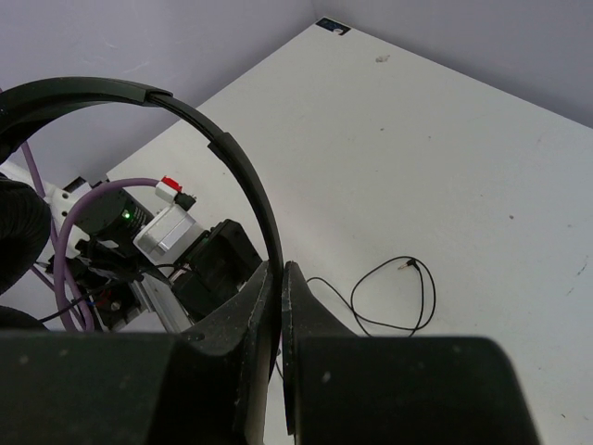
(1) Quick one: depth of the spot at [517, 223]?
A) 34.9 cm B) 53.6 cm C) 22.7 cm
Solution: B) 53.6 cm
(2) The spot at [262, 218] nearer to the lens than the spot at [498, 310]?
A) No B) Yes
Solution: B) Yes
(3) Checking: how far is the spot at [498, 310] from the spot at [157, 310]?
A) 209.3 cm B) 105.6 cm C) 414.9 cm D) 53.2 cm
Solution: D) 53.2 cm
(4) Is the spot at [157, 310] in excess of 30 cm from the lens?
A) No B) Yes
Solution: B) Yes
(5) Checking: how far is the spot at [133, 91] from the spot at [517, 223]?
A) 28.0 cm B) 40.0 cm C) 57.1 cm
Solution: C) 57.1 cm
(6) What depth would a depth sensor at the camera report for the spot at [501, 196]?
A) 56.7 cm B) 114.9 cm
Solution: A) 56.7 cm
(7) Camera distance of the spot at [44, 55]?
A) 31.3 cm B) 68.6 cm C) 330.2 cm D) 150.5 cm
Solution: B) 68.6 cm
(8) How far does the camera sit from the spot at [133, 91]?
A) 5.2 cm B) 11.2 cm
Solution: B) 11.2 cm
